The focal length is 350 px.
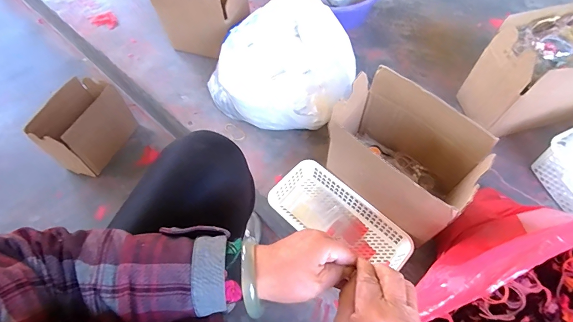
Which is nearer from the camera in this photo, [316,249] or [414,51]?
[316,249]

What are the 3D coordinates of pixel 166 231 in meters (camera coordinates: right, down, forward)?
(-0.121, 0.071, 0.351)

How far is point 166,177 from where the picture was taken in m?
0.442

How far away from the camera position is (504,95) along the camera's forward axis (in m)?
0.669

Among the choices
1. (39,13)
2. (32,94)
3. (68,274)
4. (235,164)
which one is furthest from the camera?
(39,13)

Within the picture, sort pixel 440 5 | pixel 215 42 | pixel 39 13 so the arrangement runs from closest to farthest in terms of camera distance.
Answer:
pixel 215 42 → pixel 440 5 → pixel 39 13

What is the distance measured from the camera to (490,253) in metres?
0.442

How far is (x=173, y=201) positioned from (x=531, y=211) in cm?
58.5

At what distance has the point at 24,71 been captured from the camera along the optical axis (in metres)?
1.221

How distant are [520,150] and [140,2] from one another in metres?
1.087

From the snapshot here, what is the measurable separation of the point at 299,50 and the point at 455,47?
0.444m

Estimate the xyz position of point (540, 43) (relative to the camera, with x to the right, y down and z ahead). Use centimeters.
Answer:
(45.9, -21.3, 61.7)

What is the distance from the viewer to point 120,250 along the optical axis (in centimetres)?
31.8

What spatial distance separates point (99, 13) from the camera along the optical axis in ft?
3.362

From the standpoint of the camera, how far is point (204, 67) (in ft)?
2.902

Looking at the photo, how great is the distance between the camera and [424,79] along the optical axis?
0.856 m

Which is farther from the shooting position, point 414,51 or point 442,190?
point 414,51

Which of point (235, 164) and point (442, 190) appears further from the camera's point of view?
point (442, 190)

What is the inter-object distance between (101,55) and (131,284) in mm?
878

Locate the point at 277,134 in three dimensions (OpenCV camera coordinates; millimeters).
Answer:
(-20, -62, 789)

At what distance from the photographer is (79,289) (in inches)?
11.66

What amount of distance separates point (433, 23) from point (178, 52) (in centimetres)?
70.4

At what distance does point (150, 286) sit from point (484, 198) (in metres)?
0.612
